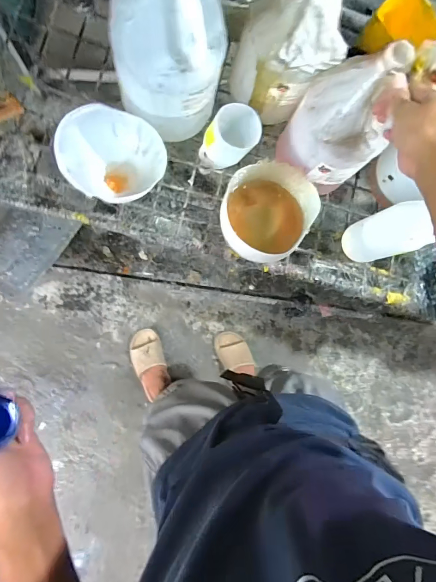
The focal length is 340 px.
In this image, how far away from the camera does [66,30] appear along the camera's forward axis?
66.1 cm

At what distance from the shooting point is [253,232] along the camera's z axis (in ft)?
2.194

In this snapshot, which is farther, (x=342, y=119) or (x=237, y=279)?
(x=237, y=279)

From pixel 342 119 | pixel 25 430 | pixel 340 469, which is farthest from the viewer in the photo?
pixel 342 119

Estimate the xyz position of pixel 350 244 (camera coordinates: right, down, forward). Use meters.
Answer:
(0.256, -0.090, 0.667)

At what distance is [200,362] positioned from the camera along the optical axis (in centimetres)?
140.6

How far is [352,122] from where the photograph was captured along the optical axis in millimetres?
515

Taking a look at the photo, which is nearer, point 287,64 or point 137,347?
point 287,64

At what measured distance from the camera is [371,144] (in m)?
0.541

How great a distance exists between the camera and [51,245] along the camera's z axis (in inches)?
45.09

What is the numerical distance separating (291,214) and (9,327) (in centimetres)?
121.4

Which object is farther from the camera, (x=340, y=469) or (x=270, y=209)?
(x=270, y=209)

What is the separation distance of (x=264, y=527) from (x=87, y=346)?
47.91 inches

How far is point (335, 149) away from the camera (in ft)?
1.742

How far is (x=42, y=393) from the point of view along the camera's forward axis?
4.379 feet

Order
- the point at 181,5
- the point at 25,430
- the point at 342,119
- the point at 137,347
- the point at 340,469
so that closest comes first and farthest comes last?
1. the point at 25,430
2. the point at 340,469
3. the point at 181,5
4. the point at 342,119
5. the point at 137,347

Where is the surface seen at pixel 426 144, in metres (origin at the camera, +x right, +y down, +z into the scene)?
(0.238, -0.167, 0.394)

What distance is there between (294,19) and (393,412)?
150.8 centimetres

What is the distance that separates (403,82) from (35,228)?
1.160m

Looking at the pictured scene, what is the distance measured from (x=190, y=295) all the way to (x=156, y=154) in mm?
863

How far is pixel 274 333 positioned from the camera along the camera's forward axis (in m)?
1.471

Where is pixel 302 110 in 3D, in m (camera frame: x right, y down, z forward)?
(0.136, -0.291, 0.553)

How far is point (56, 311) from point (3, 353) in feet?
0.840
